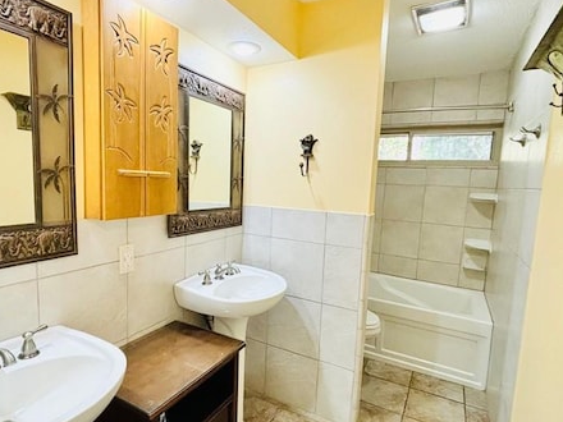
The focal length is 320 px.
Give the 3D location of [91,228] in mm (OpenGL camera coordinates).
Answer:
(-768, -71, -1239)

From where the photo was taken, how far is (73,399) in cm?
90

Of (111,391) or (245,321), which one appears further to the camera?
(245,321)

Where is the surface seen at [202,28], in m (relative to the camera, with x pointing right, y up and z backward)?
(-0.40, 0.91, -1.60)

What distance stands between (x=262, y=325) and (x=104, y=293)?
43.9 inches

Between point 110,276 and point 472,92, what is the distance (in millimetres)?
3136

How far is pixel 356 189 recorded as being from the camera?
1.81 meters

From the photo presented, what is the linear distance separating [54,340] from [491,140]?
135 inches

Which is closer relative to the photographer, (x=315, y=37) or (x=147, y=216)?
(x=147, y=216)

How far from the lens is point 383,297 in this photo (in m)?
3.14

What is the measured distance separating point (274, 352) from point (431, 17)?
89.6 inches

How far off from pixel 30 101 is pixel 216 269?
1197 mm

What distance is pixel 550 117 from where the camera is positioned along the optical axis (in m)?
1.41

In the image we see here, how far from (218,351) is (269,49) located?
160 centimetres

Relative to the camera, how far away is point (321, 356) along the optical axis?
6.42ft

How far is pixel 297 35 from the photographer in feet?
6.17

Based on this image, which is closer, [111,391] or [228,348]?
[111,391]

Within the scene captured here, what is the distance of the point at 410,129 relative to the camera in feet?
10.6

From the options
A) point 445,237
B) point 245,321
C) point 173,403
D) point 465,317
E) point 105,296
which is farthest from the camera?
point 445,237

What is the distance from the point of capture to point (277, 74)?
2.00 meters

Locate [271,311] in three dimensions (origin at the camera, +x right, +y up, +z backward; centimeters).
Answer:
(-7, -66, -208)

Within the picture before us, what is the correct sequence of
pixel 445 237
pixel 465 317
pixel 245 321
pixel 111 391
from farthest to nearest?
pixel 445 237
pixel 465 317
pixel 245 321
pixel 111 391

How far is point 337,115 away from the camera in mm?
1830
